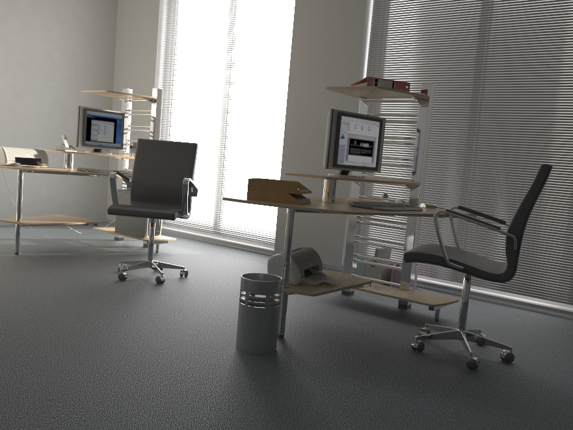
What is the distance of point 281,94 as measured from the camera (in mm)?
5970

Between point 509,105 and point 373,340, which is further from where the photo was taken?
point 509,105

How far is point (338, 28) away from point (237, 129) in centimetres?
163

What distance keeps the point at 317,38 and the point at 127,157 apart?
225cm

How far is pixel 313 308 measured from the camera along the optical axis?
3.87m

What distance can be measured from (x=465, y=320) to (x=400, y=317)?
0.72 metres

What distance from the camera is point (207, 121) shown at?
6622 millimetres

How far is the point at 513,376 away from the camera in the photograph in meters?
2.84

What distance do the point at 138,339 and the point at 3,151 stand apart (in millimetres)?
2690

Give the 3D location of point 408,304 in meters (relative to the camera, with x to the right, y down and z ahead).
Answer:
(0.85, 0.63, 4.05)

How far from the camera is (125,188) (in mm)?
5978

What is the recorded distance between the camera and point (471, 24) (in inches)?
184

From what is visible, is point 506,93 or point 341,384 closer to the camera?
point 341,384

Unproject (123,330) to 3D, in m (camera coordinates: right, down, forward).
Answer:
(-0.86, 0.61, 3.03)

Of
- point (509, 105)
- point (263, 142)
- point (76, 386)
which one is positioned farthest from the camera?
point (263, 142)

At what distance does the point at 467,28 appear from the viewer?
4.69 m

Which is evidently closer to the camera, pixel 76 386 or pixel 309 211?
pixel 76 386

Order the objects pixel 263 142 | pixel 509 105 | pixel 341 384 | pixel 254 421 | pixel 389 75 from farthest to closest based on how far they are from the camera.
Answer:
pixel 263 142, pixel 389 75, pixel 509 105, pixel 341 384, pixel 254 421

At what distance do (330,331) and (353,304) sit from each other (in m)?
0.74

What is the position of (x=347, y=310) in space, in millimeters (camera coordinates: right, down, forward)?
(410, 642, 3875)

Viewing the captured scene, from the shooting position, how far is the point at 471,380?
8.99 feet

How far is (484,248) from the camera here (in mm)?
4644

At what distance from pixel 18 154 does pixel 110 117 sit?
0.96 m
